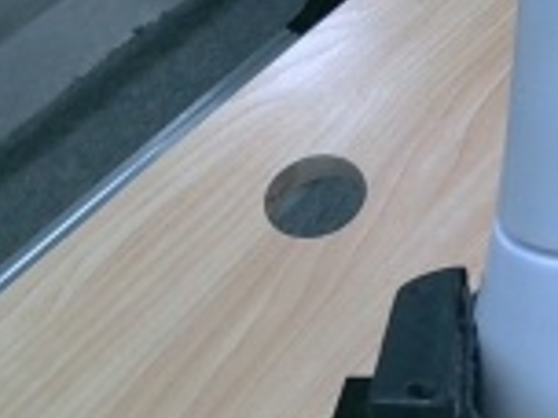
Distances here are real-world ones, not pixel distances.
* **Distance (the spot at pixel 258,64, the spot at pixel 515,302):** 1292 millimetres
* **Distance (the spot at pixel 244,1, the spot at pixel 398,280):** 1171 millimetres
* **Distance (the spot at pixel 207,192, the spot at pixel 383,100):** 99 millimetres
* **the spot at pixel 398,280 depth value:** 350 millimetres
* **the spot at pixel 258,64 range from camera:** 1351 millimetres
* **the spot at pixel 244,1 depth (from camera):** 1452 millimetres
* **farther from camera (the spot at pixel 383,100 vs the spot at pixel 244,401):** the spot at pixel 383,100
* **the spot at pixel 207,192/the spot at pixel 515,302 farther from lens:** the spot at pixel 207,192
